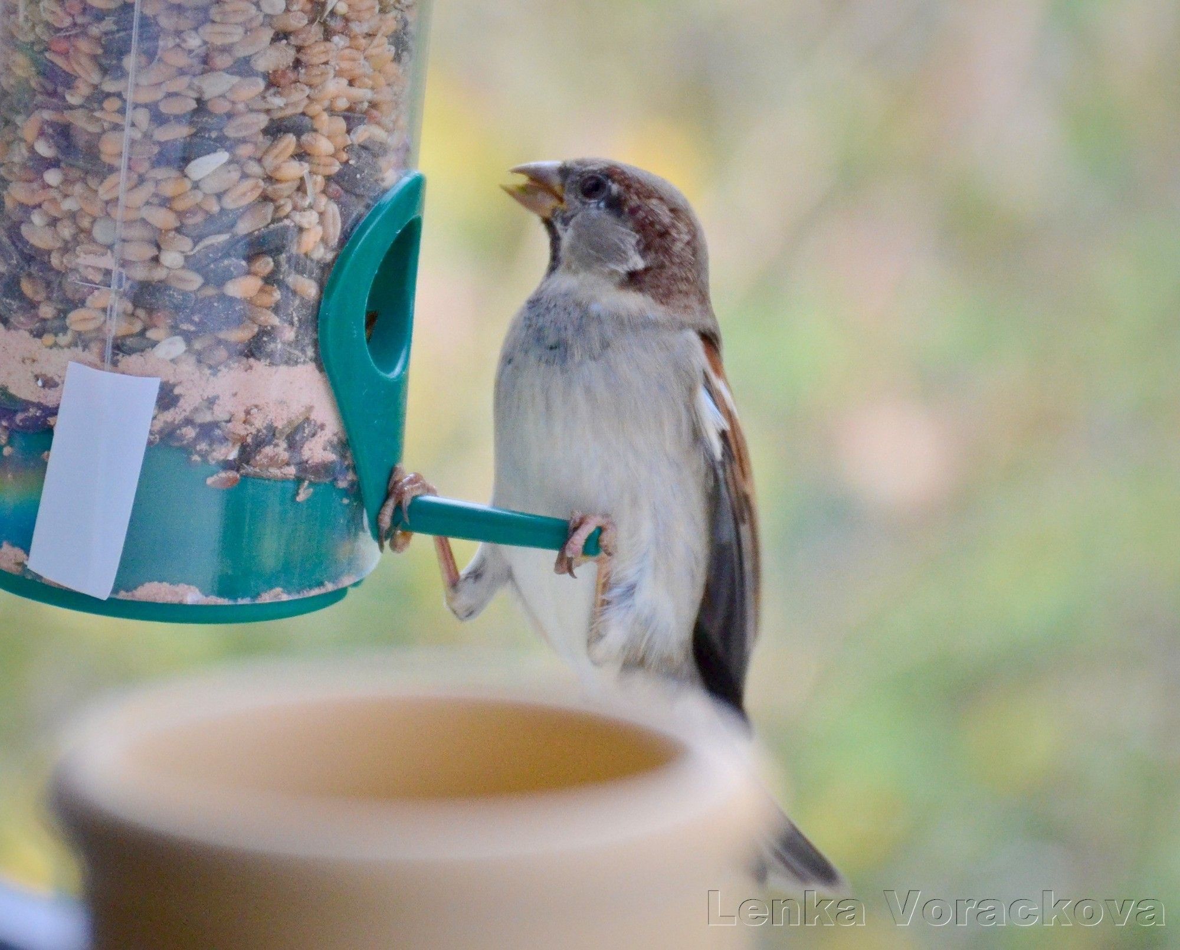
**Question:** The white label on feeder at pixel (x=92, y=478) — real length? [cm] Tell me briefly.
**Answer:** Best guess, 3.6 centimetres.

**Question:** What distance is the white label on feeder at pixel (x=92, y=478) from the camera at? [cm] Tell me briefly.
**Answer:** About 36.2 centimetres from the camera.

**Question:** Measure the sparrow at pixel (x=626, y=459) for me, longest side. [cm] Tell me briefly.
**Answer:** Around 15.4 centimetres, longest side.

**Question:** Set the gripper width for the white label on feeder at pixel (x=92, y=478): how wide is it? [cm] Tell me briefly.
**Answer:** Somewhere near 1.5 centimetres.

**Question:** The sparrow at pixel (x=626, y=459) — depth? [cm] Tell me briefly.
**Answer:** About 44.0 centimetres.

